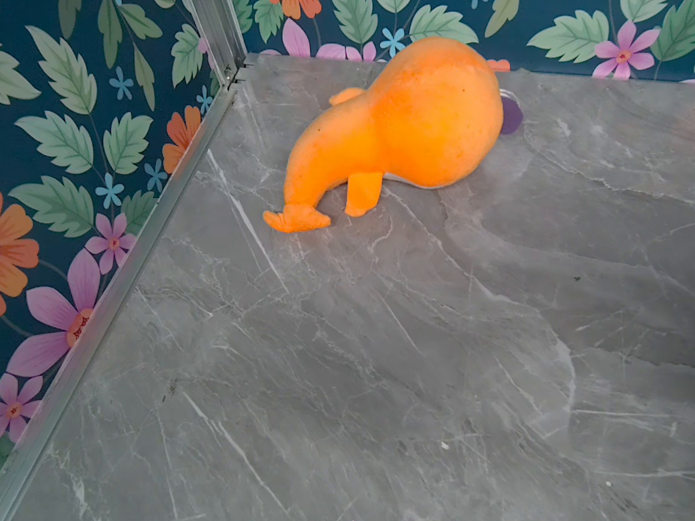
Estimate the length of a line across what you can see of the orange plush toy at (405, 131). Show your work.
Actual size ≈ 22.5 cm
Endpoints: (268, 224), (493, 73)
Apparent size = √((493 − 268)² + (224 − 73)²) = 271 px
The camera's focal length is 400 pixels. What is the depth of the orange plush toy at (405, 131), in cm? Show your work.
Distance = focal length × actual size ÷ apparent size = 400 × 22.5 ÷ 271 = 33.2 cm
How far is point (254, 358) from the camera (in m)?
0.33
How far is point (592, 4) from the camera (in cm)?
40.0
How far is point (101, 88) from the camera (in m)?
0.39
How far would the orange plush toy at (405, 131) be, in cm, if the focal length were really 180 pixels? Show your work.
Distance = focal length × actual size ÷ apparent size = 180 × 22.5 ÷ 271 = 14.9 cm
